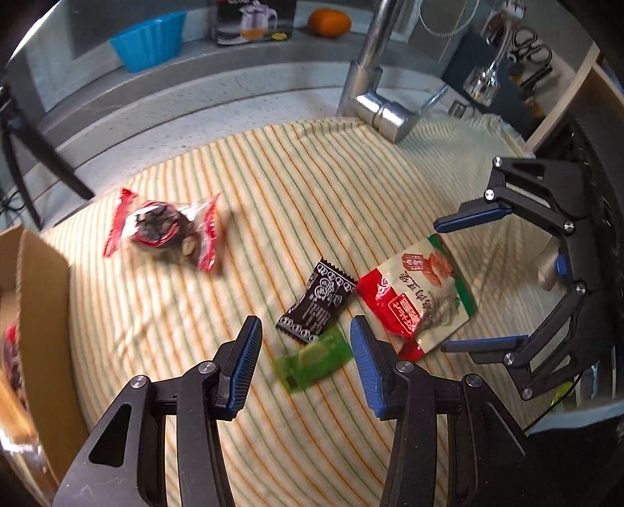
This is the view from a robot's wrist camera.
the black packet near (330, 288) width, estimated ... 2.3 cm
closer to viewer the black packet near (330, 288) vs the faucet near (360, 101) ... the black packet
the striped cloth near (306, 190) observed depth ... 18.7 cm
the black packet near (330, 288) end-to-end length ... 5.1 cm
